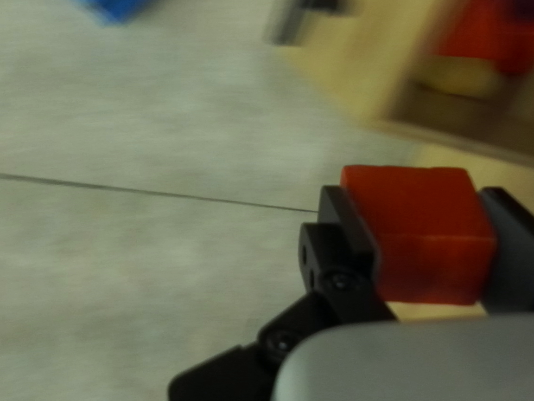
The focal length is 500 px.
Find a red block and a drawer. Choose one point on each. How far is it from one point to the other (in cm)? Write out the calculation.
Red block: pixel (419, 231), depth ≈ 13.3 cm
Drawer: pixel (359, 54), depth ≈ 23.4 cm
Gap in the image plane ≈ 8.0 cm
Depth gap = 23.4 - 13.3 = 10.1 cm
Total distance = sqrt(gap in the image plane^2 + depth gap^2) = sqrt(8.0^2 + 10.1^2) = 12.9 cm
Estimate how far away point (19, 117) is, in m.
0.328
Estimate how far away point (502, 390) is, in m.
0.069
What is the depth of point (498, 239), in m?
0.133
